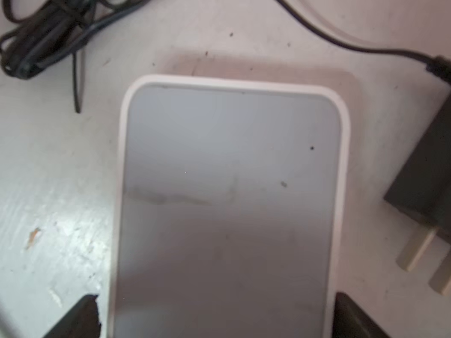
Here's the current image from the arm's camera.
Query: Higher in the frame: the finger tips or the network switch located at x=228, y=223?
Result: The network switch located at x=228, y=223.
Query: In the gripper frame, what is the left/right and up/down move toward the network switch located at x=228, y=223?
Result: 0.7 centimeters right; 2.8 centimeters up.
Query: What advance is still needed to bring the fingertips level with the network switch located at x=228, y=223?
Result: Around 0.7 centimeters.
